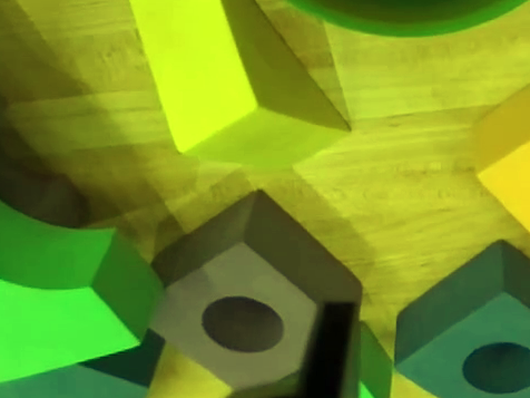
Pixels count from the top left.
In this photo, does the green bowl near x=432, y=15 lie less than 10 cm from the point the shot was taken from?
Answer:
No
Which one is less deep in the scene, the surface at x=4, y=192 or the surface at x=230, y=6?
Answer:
The surface at x=230, y=6
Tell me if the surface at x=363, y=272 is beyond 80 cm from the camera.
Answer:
No
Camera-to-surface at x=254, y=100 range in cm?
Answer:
~29.1 cm
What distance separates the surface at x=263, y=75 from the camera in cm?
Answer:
~30.3 cm
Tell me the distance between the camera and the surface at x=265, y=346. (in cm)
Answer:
~39.3 cm
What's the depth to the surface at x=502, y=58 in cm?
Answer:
~31.6 cm
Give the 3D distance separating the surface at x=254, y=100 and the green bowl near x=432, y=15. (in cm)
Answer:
~7.1 cm
